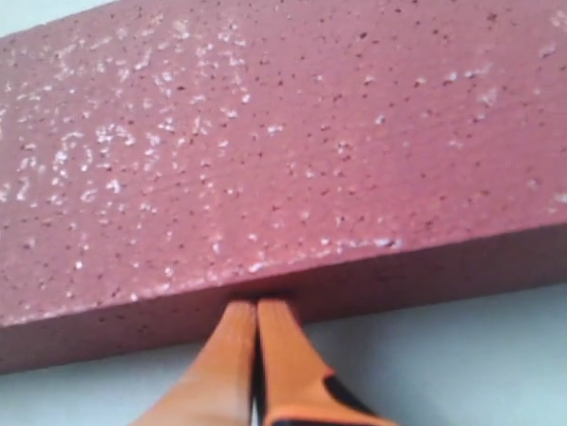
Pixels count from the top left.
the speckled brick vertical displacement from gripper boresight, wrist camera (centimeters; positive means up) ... 4.3
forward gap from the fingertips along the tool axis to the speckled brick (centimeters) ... 1.4
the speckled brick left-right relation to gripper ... right
